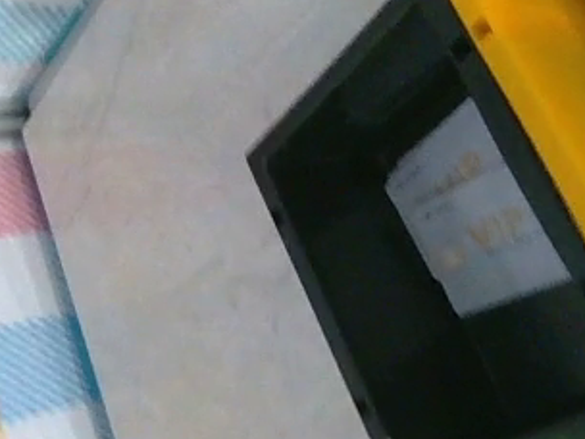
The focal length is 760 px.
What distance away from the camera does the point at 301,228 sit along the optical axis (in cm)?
32.9

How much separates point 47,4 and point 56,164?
137 mm

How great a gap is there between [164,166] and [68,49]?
0.575 feet

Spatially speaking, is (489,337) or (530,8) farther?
(489,337)

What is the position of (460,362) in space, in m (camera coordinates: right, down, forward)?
(0.074, 0.064, 0.339)

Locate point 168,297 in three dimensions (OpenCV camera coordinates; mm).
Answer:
(-92, 58, 551)

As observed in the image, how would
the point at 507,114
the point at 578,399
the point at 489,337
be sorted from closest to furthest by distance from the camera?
1. the point at 507,114
2. the point at 578,399
3. the point at 489,337

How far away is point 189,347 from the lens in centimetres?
53.8

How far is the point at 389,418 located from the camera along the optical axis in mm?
303

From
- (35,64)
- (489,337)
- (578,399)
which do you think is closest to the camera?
(578,399)

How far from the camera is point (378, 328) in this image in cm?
32.4

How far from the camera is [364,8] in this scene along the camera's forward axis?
0.392m

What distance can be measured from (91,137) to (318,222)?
336mm

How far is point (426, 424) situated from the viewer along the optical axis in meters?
0.312

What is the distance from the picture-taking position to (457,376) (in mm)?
334

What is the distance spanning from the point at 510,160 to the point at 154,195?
34.6cm

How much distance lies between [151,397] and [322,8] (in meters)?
0.331

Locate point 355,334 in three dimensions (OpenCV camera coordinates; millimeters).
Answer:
(26, 48, 315)

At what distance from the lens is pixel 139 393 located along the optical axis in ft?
1.961

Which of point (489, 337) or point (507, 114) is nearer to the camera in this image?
point (507, 114)

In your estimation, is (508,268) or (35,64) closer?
(508,268)

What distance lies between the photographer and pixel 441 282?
357mm

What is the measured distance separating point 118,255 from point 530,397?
365 mm
